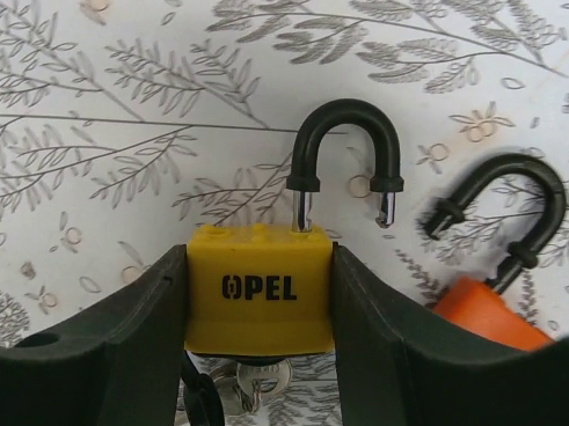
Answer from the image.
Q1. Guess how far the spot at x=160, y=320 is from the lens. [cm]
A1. ~9.6 centimetres

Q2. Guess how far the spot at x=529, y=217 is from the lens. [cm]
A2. ~15.3 centimetres

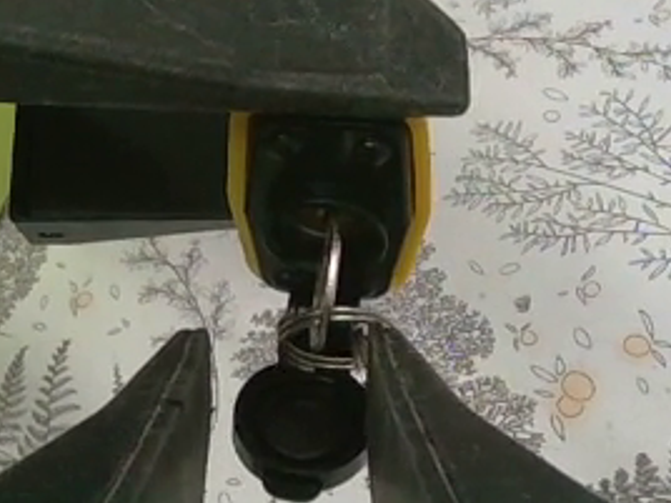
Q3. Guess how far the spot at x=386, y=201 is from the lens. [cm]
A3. ~14.9 centimetres

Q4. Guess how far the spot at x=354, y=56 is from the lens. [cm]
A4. ~13.0 centimetres

